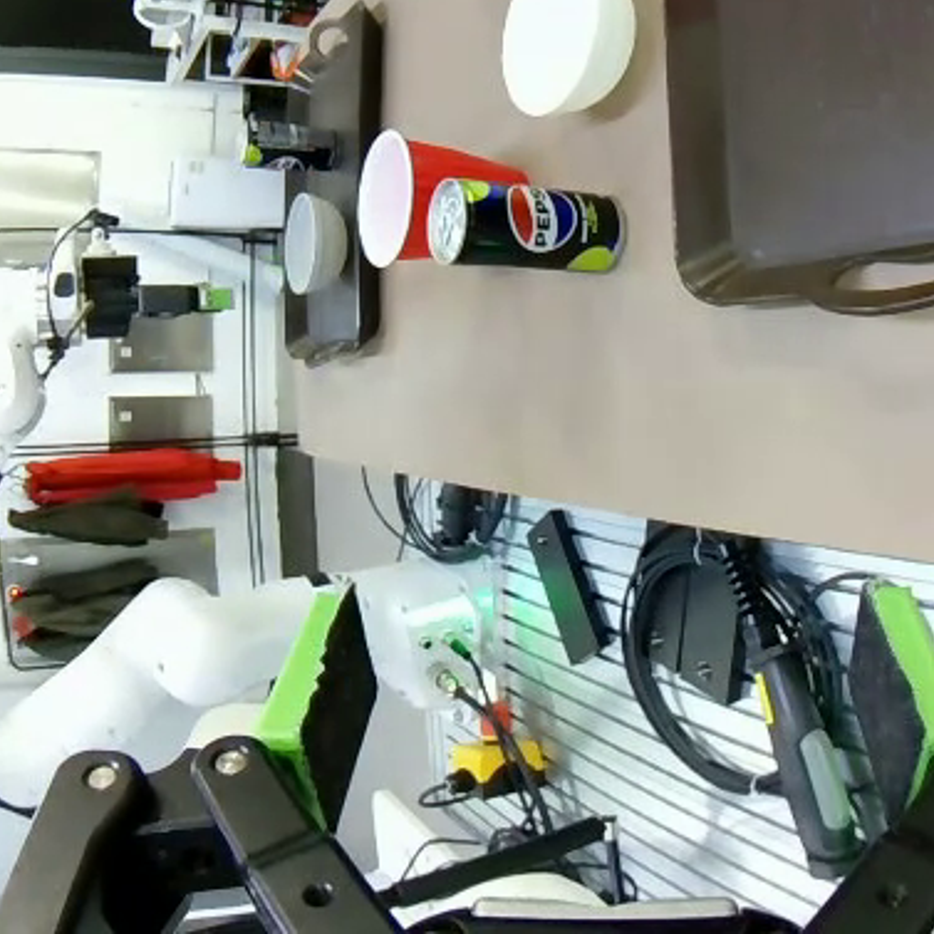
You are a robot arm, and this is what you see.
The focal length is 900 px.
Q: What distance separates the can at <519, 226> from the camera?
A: approx. 52.1 centimetres
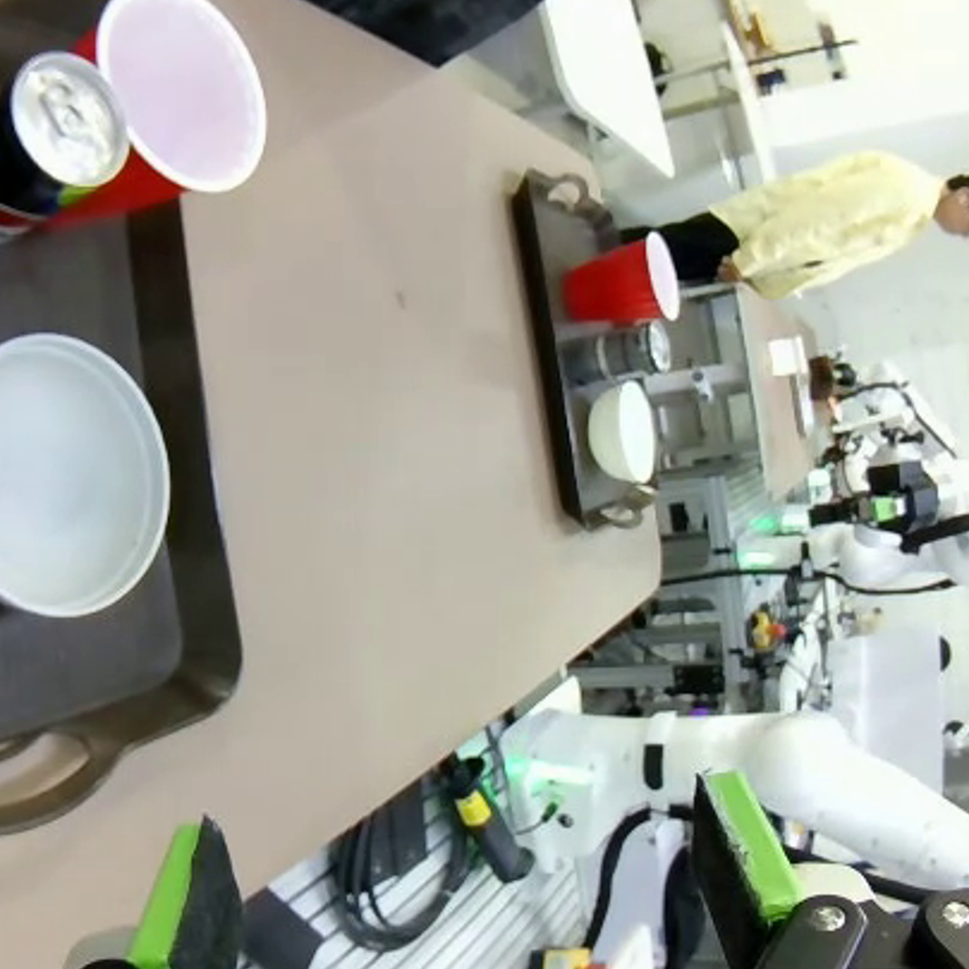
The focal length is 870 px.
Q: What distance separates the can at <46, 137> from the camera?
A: approx. 26.8 centimetres
